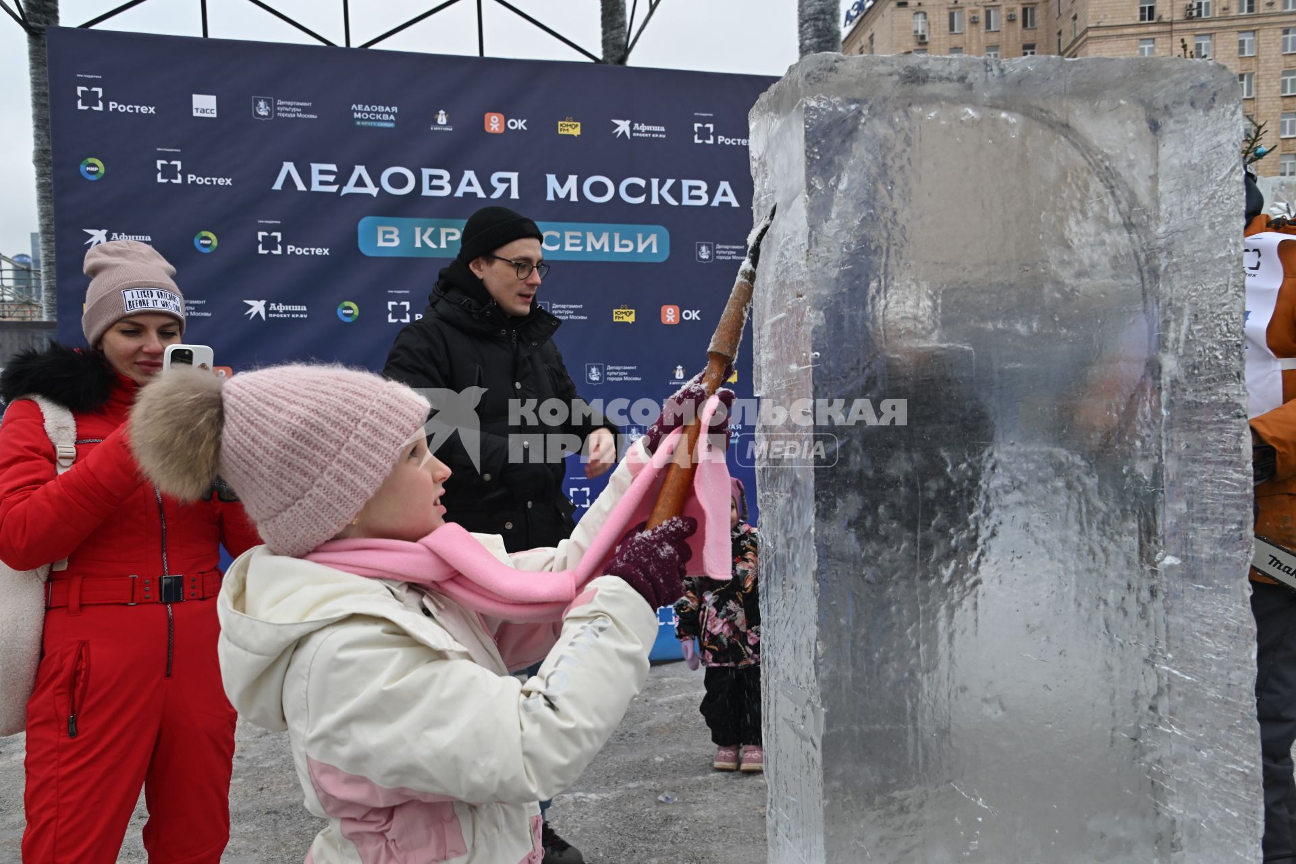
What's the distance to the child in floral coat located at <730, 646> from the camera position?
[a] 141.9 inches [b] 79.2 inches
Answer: [a]
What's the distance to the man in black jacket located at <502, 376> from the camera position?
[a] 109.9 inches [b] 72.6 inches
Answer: [a]
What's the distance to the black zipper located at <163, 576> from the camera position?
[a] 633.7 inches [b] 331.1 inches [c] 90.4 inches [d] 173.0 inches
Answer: [c]
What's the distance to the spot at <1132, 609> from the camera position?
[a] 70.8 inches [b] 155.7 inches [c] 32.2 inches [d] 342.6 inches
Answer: [a]
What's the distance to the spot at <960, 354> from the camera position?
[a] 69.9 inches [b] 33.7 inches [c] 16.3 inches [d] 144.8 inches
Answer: [a]
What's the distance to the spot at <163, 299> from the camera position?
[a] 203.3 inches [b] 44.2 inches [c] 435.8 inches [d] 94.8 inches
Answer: [d]
